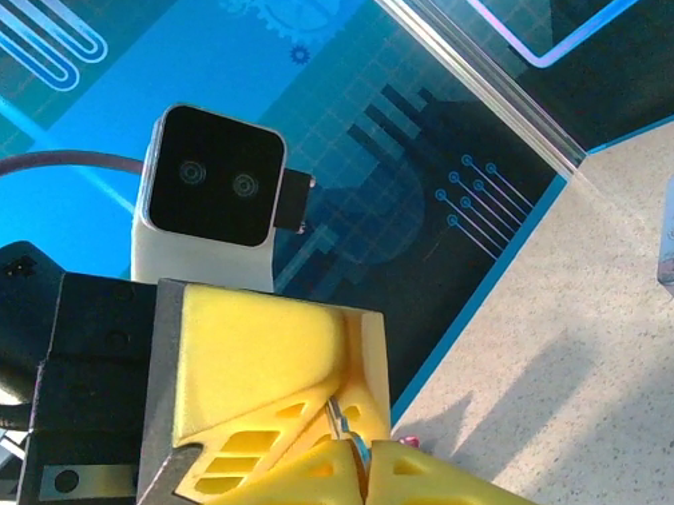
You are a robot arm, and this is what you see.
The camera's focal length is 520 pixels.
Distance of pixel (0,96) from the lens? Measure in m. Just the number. 0.707
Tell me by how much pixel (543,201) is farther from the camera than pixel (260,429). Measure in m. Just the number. 0.726
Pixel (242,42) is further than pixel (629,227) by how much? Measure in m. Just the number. 0.233
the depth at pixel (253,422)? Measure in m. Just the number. 0.100
